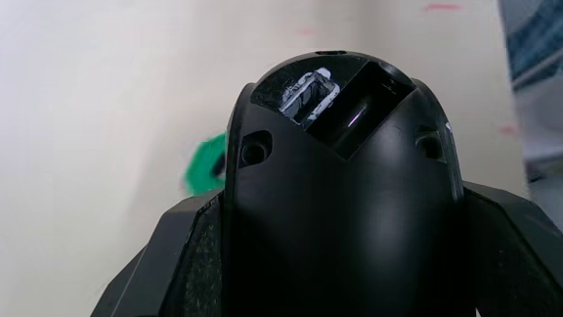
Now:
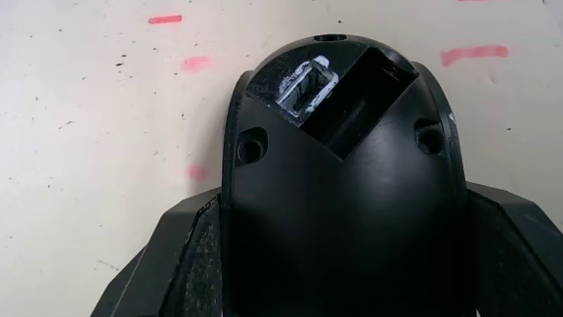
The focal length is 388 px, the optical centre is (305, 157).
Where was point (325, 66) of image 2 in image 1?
moved
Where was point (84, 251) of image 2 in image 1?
[249, 53]
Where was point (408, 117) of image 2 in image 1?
moved
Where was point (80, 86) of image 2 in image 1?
out of view
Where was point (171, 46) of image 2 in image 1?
out of view
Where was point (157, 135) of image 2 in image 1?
[290, 18]
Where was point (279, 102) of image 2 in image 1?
moved
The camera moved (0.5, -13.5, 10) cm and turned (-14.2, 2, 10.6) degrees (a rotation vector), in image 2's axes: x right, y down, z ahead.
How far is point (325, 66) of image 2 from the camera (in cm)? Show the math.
In image 1: it moved, so can't triangulate
Depth by eye ≈ 9.6 cm
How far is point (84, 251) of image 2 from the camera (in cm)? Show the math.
In image 1: (249, 53)
Lens distortion: small
With the camera's turn undone = (249, 53) rotated by (14.2, -2, -10.6) degrees = (199, -45)
Parallax in y = -45 - 251 = -296 px
Pixels from centre = -45 - 157 = -202 px
Depth = (focal length * move down - pixels from centre * move ahead) / parallax = (388 * (-13.5) - (-202) * 10) / (-296) = (-5238 - (-2020)) / (-296) = -3218 / (-296) = 10.9 cm
